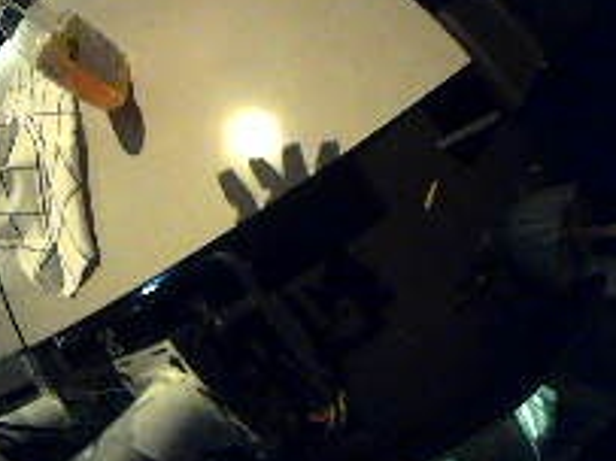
Input: Please tell me the depth of the spot at pixel (174, 171) as seen from the camera.
Output: Approximately 0.183 m
Input: Along the viewing direction, how far away is the spot at pixel (456, 286)?
Output: Approximately 0.641 m
Input: Which is at less depth: the spot at pixel (174, 80) or the spot at pixel (159, 350)?
Output: The spot at pixel (174, 80)
Input: How far back from the lens is the spot at pixel (183, 171)?
Output: Approximately 0.183 m
Input: Which one's nearer, the spot at pixel (286, 295) or the spot at pixel (104, 186)?
Output: The spot at pixel (104, 186)
